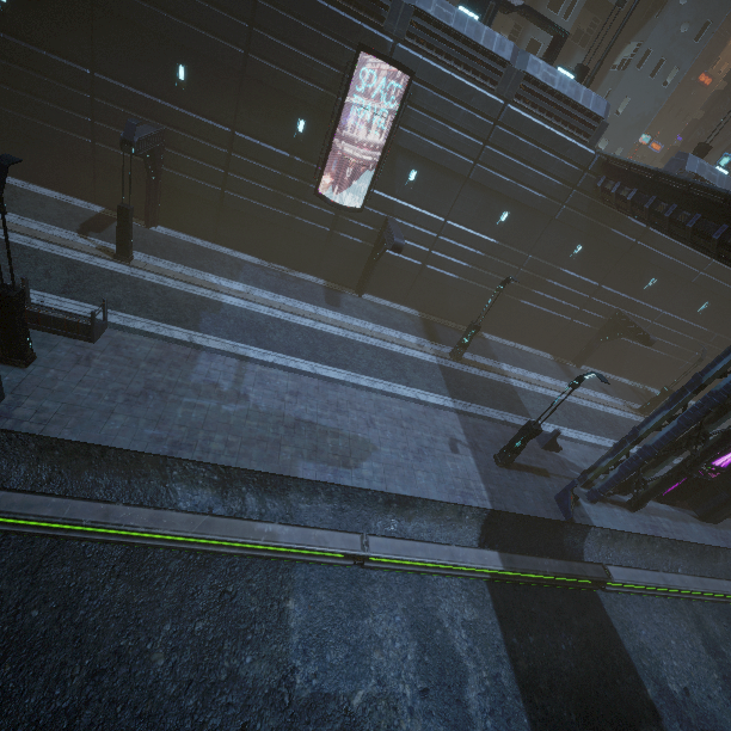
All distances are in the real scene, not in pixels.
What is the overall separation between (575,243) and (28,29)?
94.5ft

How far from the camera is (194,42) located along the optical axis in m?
16.5

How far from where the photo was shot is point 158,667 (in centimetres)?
828

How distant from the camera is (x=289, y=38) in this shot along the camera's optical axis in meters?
16.7

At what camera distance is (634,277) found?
2562cm

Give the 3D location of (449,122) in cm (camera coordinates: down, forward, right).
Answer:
(-1210, 1910, 421)

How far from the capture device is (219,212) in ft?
69.5

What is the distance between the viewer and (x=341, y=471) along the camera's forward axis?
12.9m

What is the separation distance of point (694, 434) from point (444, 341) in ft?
41.3

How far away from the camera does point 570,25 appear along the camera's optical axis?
92.6ft

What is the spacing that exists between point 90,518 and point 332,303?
49.9 ft

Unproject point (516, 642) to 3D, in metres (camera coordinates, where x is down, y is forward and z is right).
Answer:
(8.58, 11.76, 4.69)

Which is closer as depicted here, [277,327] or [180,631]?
[180,631]

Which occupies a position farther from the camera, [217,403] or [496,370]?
[496,370]

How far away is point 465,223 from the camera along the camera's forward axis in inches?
884

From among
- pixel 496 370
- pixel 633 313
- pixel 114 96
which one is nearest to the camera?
pixel 114 96

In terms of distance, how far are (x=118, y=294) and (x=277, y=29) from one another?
13092 mm

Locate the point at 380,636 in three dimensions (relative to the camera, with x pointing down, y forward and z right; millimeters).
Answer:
(7425, 10433, 415)

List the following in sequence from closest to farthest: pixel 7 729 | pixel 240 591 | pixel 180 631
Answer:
pixel 7 729 < pixel 180 631 < pixel 240 591

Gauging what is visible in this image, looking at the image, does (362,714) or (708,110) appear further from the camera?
(708,110)

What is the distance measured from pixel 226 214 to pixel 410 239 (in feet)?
34.2

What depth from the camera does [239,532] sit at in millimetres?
10415

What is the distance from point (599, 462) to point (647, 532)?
147 inches
